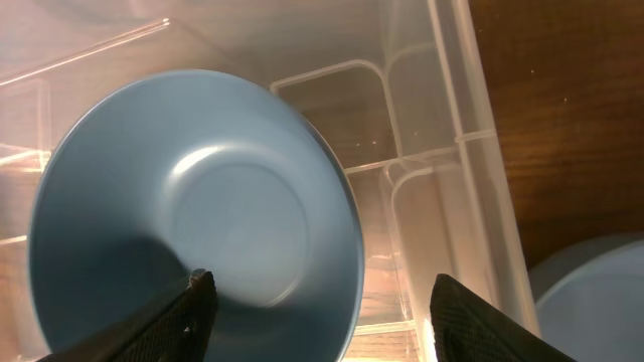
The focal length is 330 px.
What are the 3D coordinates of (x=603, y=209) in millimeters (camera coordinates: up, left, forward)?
(-17, -162, 184)

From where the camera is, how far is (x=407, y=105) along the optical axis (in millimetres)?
207

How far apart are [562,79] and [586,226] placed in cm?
8.6

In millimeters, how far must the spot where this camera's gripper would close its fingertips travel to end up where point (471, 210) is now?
142

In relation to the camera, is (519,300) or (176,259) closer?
(519,300)

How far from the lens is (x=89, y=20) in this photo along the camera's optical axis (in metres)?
0.259

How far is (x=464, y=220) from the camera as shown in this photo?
0.660 ft

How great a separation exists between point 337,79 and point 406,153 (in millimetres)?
66

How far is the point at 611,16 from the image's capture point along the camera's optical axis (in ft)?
0.596

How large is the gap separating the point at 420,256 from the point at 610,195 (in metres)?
0.111

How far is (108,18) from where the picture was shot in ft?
0.836

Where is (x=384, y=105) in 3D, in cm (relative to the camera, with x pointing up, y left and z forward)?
(4.8, -4.2, 21.0)

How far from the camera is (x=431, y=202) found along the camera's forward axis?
20.5 centimetres

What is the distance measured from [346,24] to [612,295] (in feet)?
0.743

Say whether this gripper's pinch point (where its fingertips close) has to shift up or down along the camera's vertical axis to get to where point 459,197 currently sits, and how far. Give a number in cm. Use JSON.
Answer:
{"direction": "up", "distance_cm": 2.4}

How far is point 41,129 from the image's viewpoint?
27.3 cm

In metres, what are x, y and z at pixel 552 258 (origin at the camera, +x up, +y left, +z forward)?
(-0.047, -0.138, 0.190)

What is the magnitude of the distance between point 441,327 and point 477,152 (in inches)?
5.58

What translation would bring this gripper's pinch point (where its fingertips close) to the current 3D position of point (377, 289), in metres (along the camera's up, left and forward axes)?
(-0.037, -0.039, 0.119)

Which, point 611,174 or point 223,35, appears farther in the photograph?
point 223,35

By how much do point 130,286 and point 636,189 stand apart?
0.965 ft

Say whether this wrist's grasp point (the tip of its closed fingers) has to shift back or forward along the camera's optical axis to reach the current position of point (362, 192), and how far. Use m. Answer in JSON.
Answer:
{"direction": "forward", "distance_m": 0.119}

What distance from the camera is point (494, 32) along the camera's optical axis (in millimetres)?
195

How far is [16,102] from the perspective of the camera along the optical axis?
27.8cm

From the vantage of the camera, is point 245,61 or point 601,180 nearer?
point 601,180
